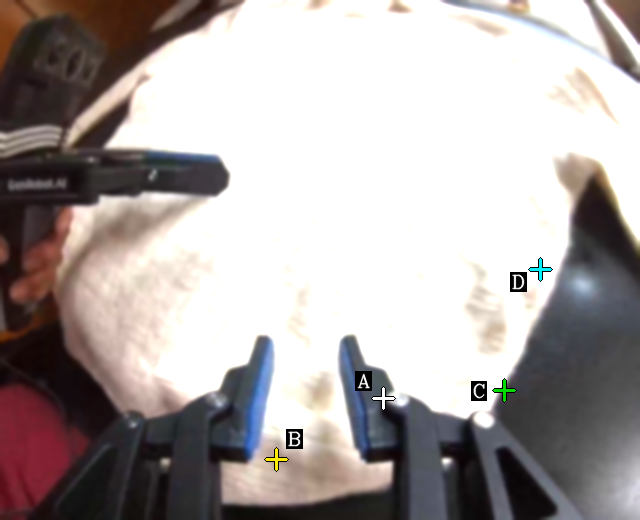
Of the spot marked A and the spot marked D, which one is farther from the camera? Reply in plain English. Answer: Looking at the spot marked D and the spot marked A, the one further back is the spot marked D.
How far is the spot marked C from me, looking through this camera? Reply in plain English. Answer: Along the camera's viewing axis, the spot marked C is 11.9 cm out.
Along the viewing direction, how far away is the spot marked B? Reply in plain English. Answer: The distance between the lens and the spot marked B is 12.0 cm.
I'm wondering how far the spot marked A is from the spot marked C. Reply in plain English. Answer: Going straight from the spot marked C to the spot marked A covers 9.5 cm.
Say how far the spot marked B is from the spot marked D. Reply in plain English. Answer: Straight-line distance, the spot marked B to the spot marked D: 17.1 cm.
